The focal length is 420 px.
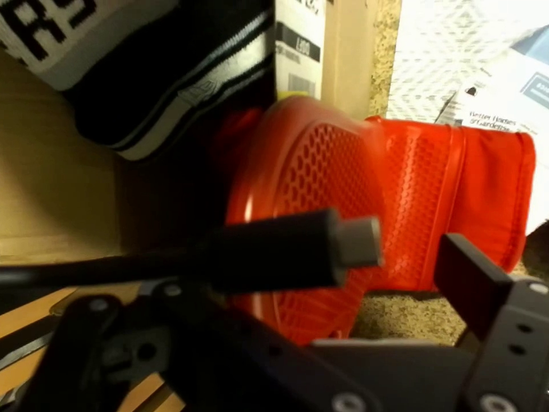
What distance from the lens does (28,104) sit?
253 mm

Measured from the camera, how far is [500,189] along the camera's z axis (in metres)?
0.33

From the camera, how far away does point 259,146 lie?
15.2cm

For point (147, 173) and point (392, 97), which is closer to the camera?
point (147, 173)

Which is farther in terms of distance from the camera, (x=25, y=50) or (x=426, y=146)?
(x=426, y=146)

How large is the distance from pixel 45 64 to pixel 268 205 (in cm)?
15.3

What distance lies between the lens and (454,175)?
0.33 m

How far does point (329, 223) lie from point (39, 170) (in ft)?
0.75

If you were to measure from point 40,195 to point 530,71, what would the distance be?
0.37 metres

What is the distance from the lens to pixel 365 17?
1.162 feet

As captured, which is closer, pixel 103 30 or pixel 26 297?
pixel 103 30

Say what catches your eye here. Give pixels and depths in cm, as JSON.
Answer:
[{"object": "white printed packet", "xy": [539, 154], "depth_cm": 34.0}]

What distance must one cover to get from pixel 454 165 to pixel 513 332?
0.26 meters

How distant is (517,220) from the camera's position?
0.33 meters

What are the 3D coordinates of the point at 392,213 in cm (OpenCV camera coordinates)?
(9.2, 0.6, 33.9)

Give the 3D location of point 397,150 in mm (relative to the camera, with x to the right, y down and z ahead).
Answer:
(92, -42, 325)

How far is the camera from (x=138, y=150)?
0.901 ft

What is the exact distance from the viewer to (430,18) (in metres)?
0.40
